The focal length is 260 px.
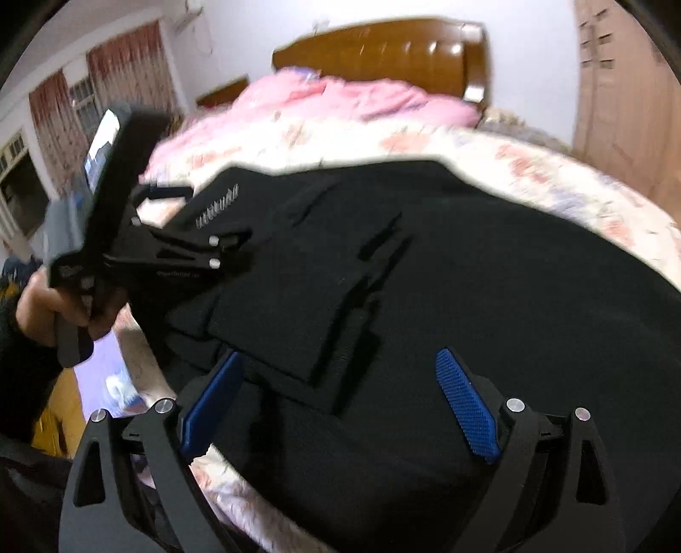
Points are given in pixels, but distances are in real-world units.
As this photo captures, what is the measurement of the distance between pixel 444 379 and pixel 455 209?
0.454 feet

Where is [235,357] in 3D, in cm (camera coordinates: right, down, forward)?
(-4.5, 3.3, 10.2)

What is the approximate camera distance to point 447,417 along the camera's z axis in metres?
0.10

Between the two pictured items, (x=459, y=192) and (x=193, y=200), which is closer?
(x=459, y=192)

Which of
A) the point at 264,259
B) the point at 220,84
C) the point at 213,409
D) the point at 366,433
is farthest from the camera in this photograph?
the point at 220,84

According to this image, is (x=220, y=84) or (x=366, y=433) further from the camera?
(x=220, y=84)

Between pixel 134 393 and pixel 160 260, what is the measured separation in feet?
0.45

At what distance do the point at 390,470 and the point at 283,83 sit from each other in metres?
1.95

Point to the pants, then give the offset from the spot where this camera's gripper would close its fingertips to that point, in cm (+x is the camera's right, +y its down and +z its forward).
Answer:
(447, 281), offset (6.2, -3.6, 2.0)

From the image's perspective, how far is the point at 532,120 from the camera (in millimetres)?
1082

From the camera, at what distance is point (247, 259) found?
159 mm

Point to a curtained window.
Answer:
(55, 123)

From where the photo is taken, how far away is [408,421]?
4.13 inches

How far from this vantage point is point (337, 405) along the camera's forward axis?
116mm

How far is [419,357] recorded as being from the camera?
12.5 cm

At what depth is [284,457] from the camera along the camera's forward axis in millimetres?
103

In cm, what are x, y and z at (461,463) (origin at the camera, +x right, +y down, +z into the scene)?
(5.2, 8.0, 8.5)

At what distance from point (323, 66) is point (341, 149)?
183.0 centimetres

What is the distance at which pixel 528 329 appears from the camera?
4.54 inches
